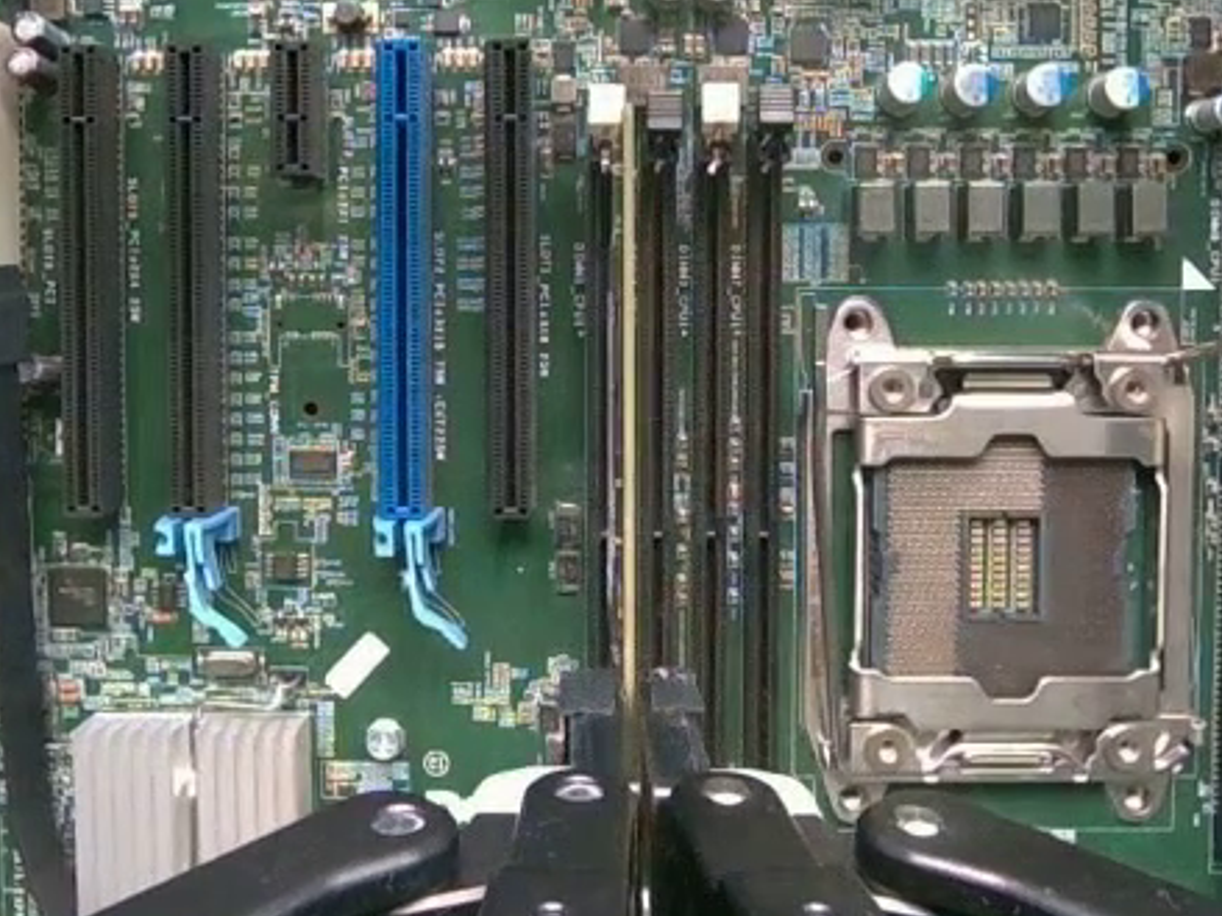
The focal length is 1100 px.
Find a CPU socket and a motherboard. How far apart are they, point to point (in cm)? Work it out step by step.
CPU socket: pixel (1006, 516), depth ≈ 21.5 cm
Motherboard: pixel (599, 246), depth ≈ 21.6 cm
Offset in the image plane ≈ 9.6 cm
Depth offset = 21.6 − 21.5 = 0.1 cm
Straight-line distance = √(offset in the image plane² + depth offset²) = √(9.6² + 0.1²) = 9.6 cm
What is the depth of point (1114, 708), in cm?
21.3
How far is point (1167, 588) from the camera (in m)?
0.21
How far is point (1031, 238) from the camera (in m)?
0.21
